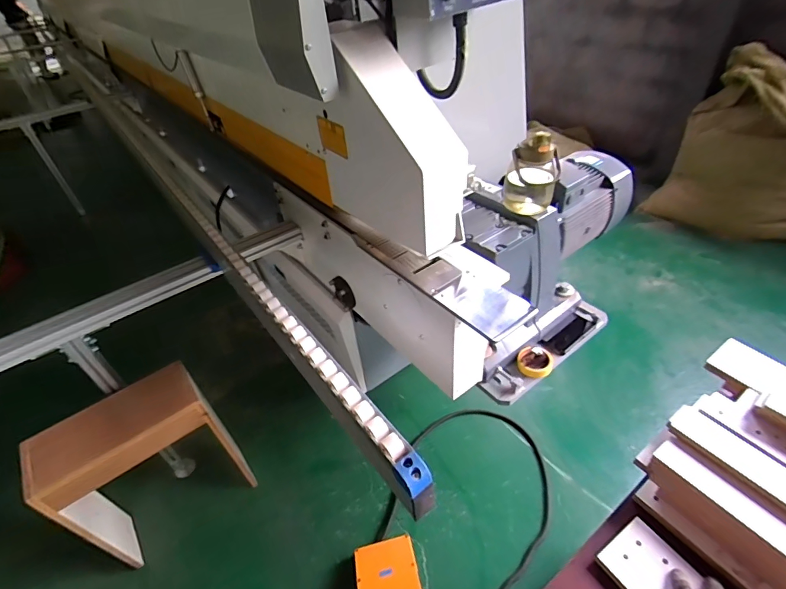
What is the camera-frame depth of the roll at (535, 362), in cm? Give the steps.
Edge pixels: (516, 362), (554, 362)
True size across the view ~ 10.8 cm
Size in the image = 554 - 516 = 38 px
Focal length ~ 420 px
Depth = focal length * true size / size in the image = 420 * 10.8 / 38 = 119.4 cm
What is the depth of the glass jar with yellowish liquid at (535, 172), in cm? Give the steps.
Edge pixels: (547, 131), (519, 214)
True size across the view ~ 20.9 cm
Size in the image = sqrt((547 - 519)**2 + (214 - 131)**2) = 88 px
Depth = focal length * true size / size in the image = 420 * 20.9 / 88 = 99.8 cm
